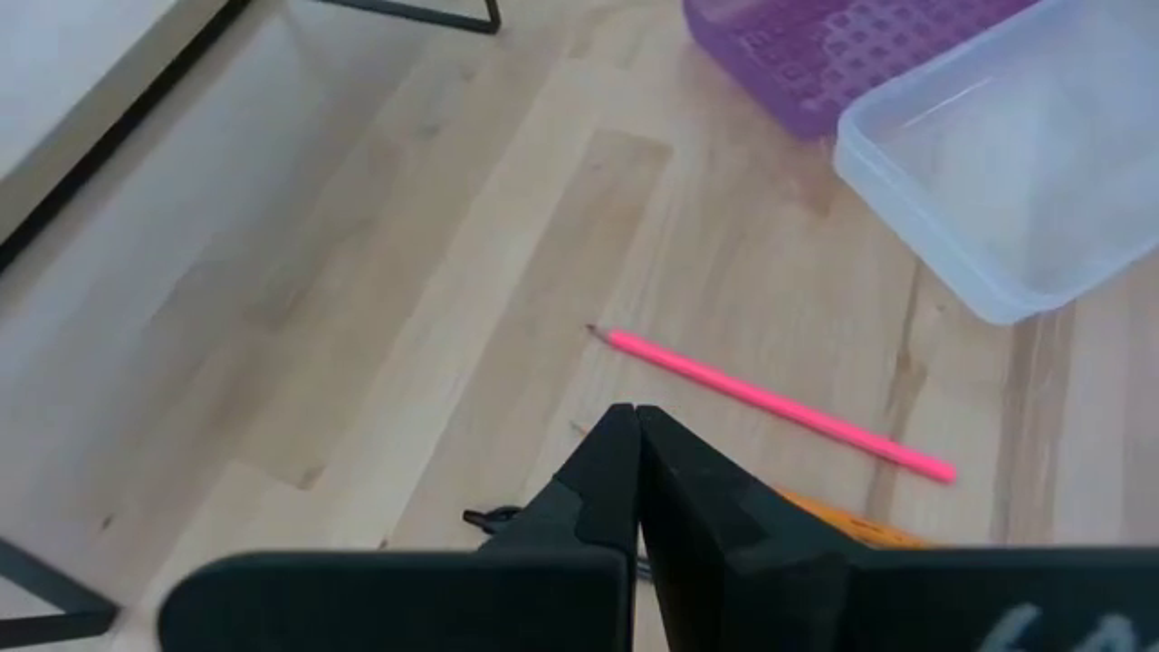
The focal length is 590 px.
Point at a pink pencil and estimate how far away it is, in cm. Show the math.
Pixel: (629, 343)
Edges: (588, 327), (955, 477)
Span in the image = sqrt((955 - 588)**2 + (477 - 327)**2) = 396 px
Actual span ~ 17.2 cm
Depth = focal length * actual span / span in the image = 590 * 17.2 / 396 = 25.6 cm
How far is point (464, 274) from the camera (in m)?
0.313
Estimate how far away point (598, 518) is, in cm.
6.5
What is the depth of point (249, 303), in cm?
31.8
